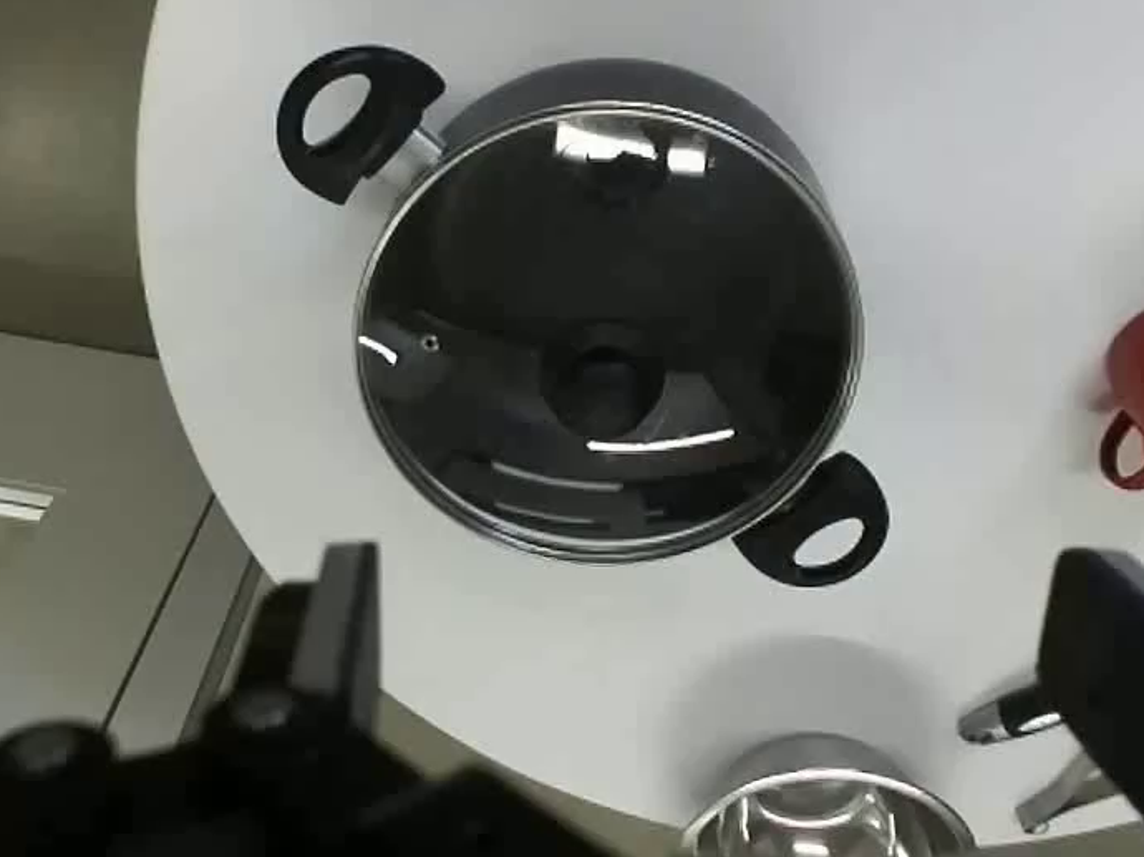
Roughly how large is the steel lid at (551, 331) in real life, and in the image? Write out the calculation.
Real size ≈ 24.9 cm
Opposite edges: (358, 331), (859, 331)
Size in pixels = 859 - 358 = 501 px
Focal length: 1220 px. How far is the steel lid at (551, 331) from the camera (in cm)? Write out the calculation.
Depth = focal length × real size / size in pixels = 1220 × 24.9 / 501 = 60.6 cm
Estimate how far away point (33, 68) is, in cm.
148.2
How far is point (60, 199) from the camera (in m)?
1.571
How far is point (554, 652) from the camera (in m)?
0.873
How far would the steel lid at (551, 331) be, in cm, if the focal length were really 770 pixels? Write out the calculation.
Depth = focal length × real size / size in pixels = 770 × 24.9 / 501 = 38.3 cm
